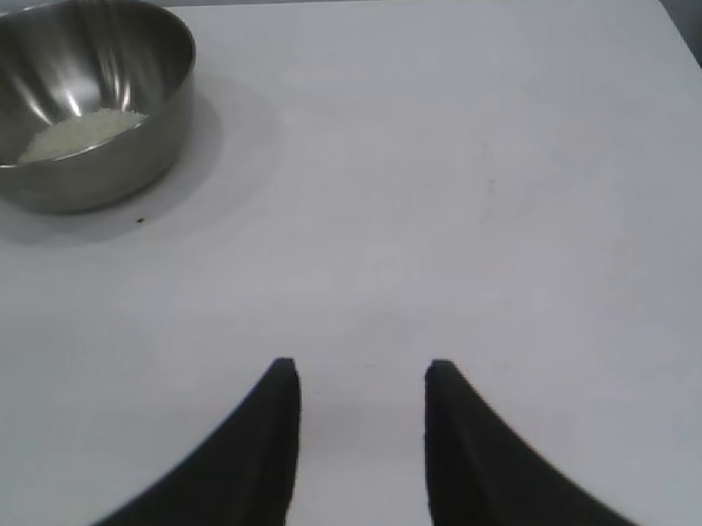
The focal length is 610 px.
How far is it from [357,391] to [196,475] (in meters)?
0.286

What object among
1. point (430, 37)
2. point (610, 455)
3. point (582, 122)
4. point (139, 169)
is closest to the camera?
point (610, 455)

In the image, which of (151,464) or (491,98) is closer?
(151,464)

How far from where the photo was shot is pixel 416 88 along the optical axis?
1.791ft

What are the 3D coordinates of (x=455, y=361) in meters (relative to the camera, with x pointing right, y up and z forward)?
(0.063, -0.060, 0.370)

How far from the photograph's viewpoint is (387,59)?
1.900 feet

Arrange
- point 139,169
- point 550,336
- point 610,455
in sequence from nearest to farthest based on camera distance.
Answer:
point 610,455 < point 550,336 < point 139,169

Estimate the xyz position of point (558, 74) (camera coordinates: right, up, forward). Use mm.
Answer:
(186, 169, 543)

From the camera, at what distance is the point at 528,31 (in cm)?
59.0

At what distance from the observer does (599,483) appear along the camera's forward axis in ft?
1.048

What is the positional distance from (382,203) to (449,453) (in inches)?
14.52

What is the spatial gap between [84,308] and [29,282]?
0.052m

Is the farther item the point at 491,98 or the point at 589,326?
the point at 491,98

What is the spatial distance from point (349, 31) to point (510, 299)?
0.355 meters

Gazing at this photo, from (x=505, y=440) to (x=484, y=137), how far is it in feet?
1.424

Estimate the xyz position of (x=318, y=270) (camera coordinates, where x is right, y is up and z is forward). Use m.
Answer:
(-0.023, -0.005, 0.422)

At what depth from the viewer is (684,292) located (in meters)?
0.388

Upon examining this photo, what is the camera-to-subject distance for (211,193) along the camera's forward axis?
0.478 metres

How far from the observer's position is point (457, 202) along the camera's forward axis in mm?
453

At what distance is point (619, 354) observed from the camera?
0.364m

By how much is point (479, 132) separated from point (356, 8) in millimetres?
236

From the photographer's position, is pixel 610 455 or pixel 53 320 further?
pixel 53 320

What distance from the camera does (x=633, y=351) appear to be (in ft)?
1.199
